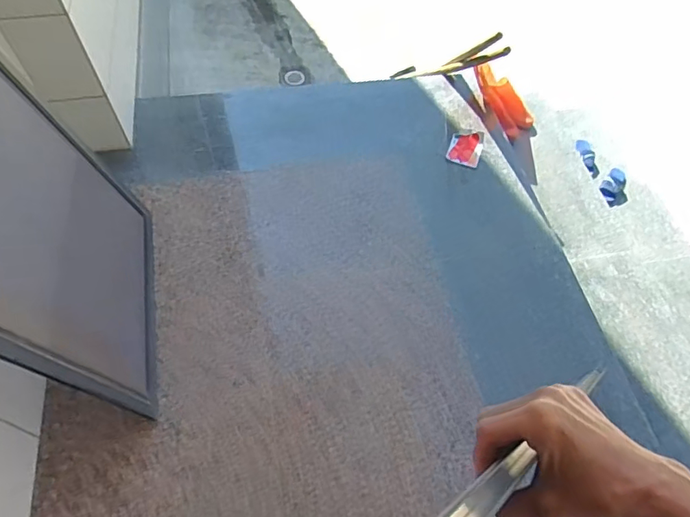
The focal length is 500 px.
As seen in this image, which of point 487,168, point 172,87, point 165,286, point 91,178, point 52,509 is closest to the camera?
point 52,509

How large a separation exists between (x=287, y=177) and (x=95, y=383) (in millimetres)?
915

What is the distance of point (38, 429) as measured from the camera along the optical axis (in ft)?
4.29

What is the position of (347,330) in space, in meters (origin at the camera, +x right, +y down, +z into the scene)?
(0.011, 0.214, 1.512)

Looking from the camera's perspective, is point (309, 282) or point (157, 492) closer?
point (157, 492)

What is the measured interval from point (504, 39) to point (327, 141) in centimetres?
110.3

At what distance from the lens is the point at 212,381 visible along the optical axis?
142.6 centimetres

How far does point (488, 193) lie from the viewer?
175.9 centimetres

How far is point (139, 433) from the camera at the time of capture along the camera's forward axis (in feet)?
4.42

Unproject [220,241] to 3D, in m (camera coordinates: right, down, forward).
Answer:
(-0.401, -0.056, 1.662)

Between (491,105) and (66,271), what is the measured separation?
1.53 m

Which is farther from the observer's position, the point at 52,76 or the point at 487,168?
the point at 487,168

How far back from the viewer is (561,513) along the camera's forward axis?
342mm

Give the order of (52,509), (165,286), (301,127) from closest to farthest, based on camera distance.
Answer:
1. (52,509)
2. (165,286)
3. (301,127)

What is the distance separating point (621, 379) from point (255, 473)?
103.5 centimetres

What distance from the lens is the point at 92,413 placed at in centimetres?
138.6

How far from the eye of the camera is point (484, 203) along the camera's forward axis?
1742 mm

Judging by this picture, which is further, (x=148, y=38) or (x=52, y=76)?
(x=148, y=38)

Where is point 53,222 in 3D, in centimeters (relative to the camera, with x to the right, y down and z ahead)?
(-75.4, -9.4, 136.0)

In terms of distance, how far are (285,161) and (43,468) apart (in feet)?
3.81

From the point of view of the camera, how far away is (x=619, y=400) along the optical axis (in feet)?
4.49

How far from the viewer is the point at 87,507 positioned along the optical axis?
1246 mm

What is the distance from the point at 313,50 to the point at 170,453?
2.08 m
